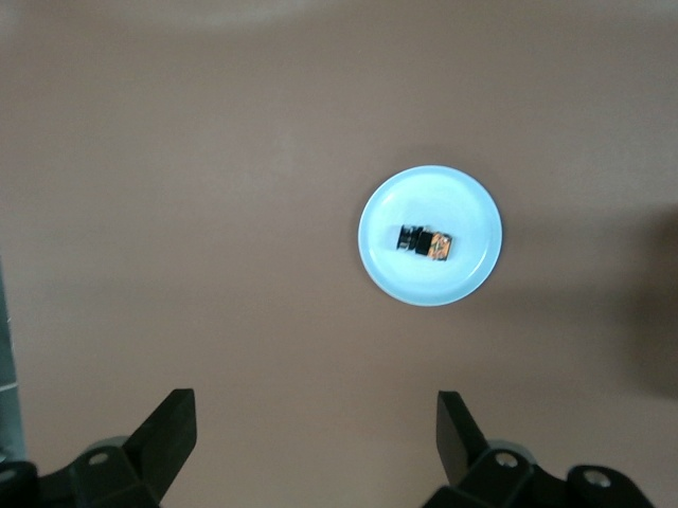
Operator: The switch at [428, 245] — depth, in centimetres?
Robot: The depth is 53.2 centimetres.
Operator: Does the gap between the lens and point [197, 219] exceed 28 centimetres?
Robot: Yes
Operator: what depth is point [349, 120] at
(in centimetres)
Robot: Estimated at 55.5 centimetres.
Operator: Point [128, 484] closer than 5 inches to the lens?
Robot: Yes
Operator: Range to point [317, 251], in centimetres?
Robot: It's about 58.9 centimetres away.
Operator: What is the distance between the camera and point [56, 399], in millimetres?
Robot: It's 702 millimetres away.
